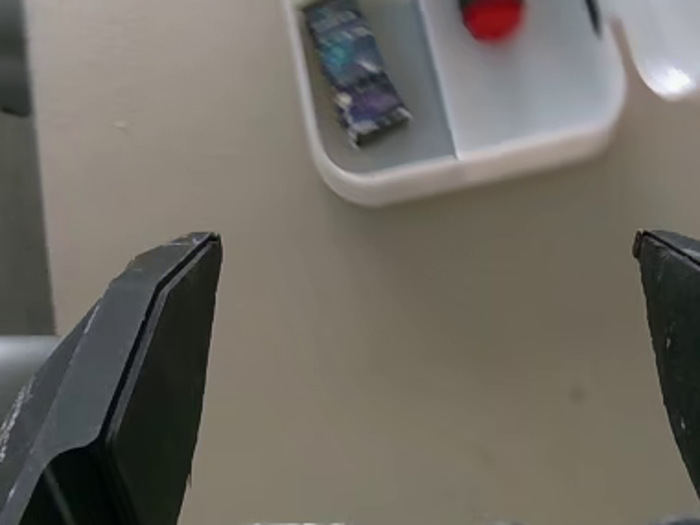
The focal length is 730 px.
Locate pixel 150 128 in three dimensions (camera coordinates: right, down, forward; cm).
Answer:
(-6.1, -4.1, 22.2)

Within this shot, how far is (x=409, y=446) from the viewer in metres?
0.19

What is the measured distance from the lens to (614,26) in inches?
7.62

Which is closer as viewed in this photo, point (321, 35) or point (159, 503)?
point (159, 503)

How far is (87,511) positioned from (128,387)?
0.01 metres

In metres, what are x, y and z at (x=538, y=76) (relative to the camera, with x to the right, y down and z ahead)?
(0.053, -0.052, 0.198)

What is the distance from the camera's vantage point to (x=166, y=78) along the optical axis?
0.739ft

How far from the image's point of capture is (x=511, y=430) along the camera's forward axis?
187 mm

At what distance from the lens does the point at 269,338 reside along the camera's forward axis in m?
0.20

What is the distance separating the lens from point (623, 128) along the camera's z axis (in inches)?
7.91

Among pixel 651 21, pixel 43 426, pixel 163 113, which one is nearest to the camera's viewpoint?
pixel 43 426

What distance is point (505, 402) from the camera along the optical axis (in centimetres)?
18.9

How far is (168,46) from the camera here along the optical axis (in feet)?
0.75

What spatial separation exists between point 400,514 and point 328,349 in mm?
46

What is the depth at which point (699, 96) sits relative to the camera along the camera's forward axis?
200mm

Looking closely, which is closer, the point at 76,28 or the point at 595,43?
the point at 595,43

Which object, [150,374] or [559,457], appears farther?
[559,457]

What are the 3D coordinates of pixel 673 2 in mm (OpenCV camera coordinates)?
(79, -63, 171)

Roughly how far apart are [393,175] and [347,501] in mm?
85

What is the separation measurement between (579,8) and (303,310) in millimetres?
116

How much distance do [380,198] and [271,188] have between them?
0.03 m

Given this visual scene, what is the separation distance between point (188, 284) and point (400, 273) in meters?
0.10

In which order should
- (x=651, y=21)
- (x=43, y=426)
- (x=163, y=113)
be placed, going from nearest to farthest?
1. (x=43, y=426)
2. (x=651, y=21)
3. (x=163, y=113)
